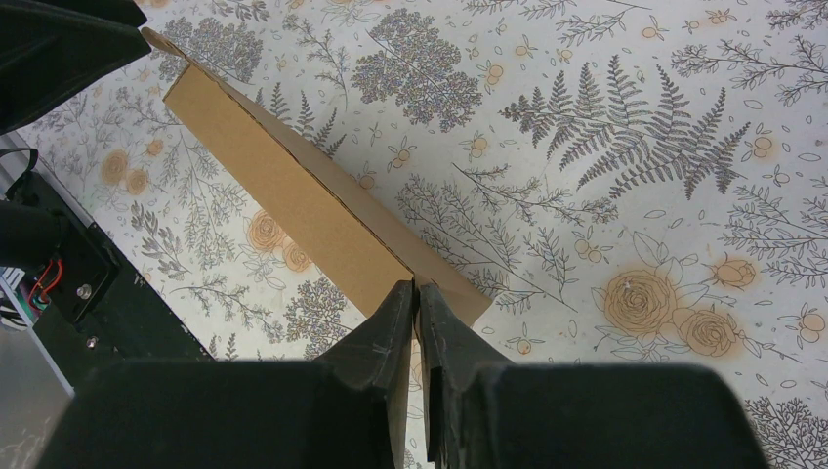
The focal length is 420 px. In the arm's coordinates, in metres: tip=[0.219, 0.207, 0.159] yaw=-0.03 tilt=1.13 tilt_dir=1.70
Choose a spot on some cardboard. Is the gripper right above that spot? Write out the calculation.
Cardboard: at (360, 244)
Going straight down, the gripper lands at: (489, 314)
Offset right in the image: about -0.031 m
Offset up in the image: about 0.023 m
Image right, in the arm's axes = (cos(yaw), sin(yaw)) = (cos(-0.03), sin(-0.03)) = (1.000, -0.030)
Image up, in the arm's axes = (-sin(yaw), cos(yaw)) = (0.030, 1.000)
Move = offset right * image right + offset up * image up = -0.031 * (1.000, -0.030) + 0.023 * (0.030, 1.000) = (-0.030, 0.024) m
New position = tip + move = (0.219, 0.207) + (-0.030, 0.024) = (0.189, 0.231) m
Length of the move = sqrt((-0.030)^2 + 0.024^2) = 0.038 m
Lined up (within 0.02 m)? 0.038 >= 0.02, so no
